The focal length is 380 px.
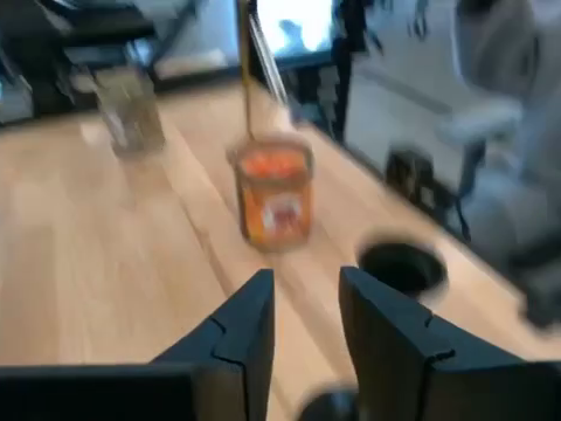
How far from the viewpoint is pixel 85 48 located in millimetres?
879

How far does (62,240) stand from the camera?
0.40 m

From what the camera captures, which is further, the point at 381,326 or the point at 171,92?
the point at 171,92

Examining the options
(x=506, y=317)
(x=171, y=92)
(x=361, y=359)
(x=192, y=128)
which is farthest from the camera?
(x=171, y=92)

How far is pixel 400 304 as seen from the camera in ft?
0.26

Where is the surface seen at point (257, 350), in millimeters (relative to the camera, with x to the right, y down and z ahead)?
(-4, 26, 70)

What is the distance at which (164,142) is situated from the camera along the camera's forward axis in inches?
22.08

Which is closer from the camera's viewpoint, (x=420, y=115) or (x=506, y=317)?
(x=506, y=317)

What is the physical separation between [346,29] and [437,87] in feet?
8.50

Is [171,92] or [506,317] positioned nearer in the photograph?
[506,317]

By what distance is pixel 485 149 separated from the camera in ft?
2.99

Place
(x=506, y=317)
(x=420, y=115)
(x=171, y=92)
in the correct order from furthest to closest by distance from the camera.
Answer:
(x=420, y=115) > (x=171, y=92) > (x=506, y=317)

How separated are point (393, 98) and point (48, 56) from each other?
2.69m

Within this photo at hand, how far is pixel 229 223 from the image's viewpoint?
0.42 metres

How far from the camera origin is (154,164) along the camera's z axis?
1.700ft

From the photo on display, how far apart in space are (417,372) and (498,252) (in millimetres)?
741

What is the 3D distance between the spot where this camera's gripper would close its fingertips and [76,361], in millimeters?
267

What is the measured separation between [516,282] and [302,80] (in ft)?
1.97

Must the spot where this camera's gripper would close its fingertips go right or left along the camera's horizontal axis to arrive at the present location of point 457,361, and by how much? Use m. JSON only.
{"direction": "right", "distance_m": 0.020}

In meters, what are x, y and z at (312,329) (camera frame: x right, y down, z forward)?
(0.026, 0.099, 0.316)

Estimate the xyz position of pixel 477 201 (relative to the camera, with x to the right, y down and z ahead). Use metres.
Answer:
(0.397, -0.018, 0.774)

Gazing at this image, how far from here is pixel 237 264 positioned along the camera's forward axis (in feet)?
1.22

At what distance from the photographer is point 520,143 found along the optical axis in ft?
2.57

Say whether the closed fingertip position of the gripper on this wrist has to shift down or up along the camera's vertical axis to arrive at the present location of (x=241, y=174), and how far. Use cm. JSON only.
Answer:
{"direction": "up", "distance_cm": 5.2}

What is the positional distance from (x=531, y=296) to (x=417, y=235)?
0.369ft

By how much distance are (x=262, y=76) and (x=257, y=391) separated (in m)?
0.73

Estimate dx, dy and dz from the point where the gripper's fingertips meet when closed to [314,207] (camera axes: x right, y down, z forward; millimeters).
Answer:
(33, -24, 332)
